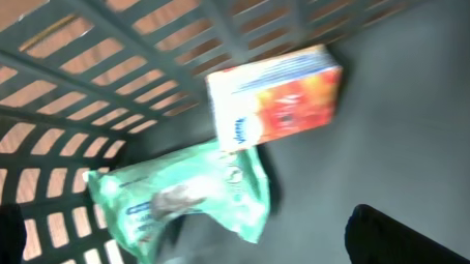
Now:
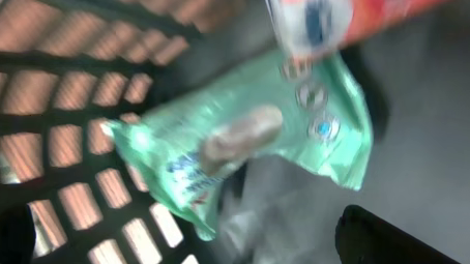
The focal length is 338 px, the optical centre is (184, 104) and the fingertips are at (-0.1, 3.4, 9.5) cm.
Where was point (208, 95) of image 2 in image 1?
[164, 163]
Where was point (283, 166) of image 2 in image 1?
[209, 225]
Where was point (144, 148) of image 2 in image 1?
[110, 194]
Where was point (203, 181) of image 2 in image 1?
[151, 224]
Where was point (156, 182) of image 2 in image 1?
[115, 222]
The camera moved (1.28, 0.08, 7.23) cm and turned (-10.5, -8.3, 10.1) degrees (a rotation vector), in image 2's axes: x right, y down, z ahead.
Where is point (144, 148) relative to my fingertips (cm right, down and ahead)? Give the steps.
Same point in image 1: (110, 194)
Lens distortion: small
Without the rotation = (110, 194) rotated by (10.5, 8.3, -10.1) degrees = (172, 136)
Shift in x = 172 − 144 = 28 px
Pixels from centre = 172 − 184 = -12 px
Depth = (focal length × move right − pixels from centre × move ahead) ÷ shift = (338 × 1.28 − (-12) × 7.23) ÷ 28 = (432.64 − (-86.76)) ÷ 28 = 519.4 ÷ 28 = 18.6 cm
Right of the camera = (x − centre x) × depth ÷ focal length = (144 − 184) × 18.6 ÷ 338 = -2.2 cm
Down from the camera = (y − centre y) × depth ÷ focal length = (148 − 104) × 18.6 ÷ 338 = 2.4 cm
From the fingertips = (right, down, depth) − fingertips = (-2.2, 2.4, 18.6) − (-0.1, 3.4, 9.5) = (-2.1, -1.0, 9.1) cm
Between the fingers? no
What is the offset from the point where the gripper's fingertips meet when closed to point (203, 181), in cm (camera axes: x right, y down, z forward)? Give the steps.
Same point in image 1: (151, 224)
Lens distortion: small
Without the rotation = (151, 224) rotated by (10.5, 8.3, -10.1) degrees = (216, 158)
Shift in y = 158 − 181 = -23 px
Pixels from centre = 158 − 104 = 54 px
Depth = (focal length × move down − pixels from centre × move ahead) ÷ shift = (338 × 0.08 − 54 × 7.23) ÷ (-23) = (27.04 − 390.42) ÷ (-23) = -363.38 ÷ (-23) = 15.8 cm
Right of the camera = (x − centre x) × depth ÷ focal length = (203 − 184) × 15.8 ÷ 338 = 0.9 cm
Down from the camera = (y − centre y) × depth ÷ focal length = (181 − 104) × 15.8 ÷ 338 = 3.6 cm
From the fingertips = (right, down, depth) − fingertips = (0.9, 3.6, 15.8) − (-0.1, 3.4, 9.5) = (1.0, 0.2, 6.3) cm
Between the fingers? no
